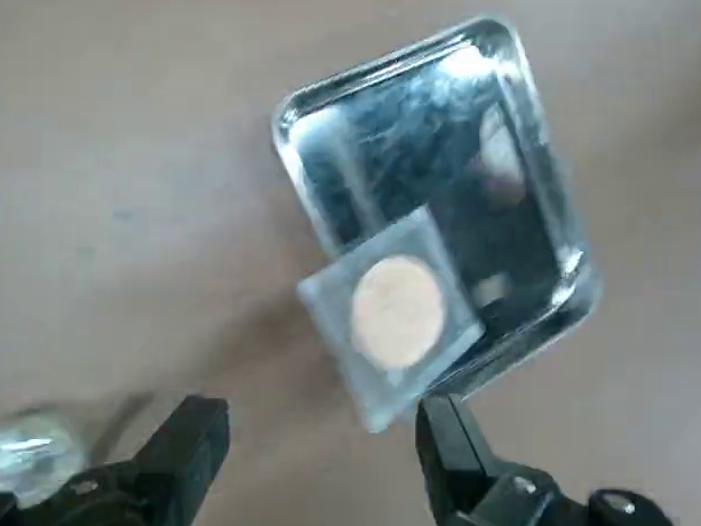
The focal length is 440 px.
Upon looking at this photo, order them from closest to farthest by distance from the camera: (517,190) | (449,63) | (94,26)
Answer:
(94,26) < (449,63) < (517,190)

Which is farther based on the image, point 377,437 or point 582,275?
point 582,275

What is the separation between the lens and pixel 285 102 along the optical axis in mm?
288

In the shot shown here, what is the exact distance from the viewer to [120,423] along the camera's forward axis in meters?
0.301

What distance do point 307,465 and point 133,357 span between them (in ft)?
0.504

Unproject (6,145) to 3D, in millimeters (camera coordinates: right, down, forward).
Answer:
(-208, -71, 267)

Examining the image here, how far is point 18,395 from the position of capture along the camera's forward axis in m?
0.282

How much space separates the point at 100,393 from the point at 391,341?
0.203 meters

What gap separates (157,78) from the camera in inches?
11.31

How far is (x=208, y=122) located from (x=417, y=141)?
0.154m

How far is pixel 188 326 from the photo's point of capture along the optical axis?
0.307 m

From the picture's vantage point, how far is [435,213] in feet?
1.156

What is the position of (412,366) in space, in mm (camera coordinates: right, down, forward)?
(47, 79, 338)

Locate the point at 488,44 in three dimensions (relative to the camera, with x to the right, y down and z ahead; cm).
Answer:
(10.9, -17.2, 34.5)

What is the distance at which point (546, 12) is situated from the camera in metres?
0.364

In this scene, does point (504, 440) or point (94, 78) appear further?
point (504, 440)

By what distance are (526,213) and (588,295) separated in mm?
92

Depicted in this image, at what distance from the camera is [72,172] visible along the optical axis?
27.9 centimetres

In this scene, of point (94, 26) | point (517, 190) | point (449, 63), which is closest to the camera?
point (94, 26)

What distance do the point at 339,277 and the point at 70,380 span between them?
0.190 metres

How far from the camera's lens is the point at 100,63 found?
0.909 feet

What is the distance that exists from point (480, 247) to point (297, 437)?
0.692 ft

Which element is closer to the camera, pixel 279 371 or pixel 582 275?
pixel 279 371
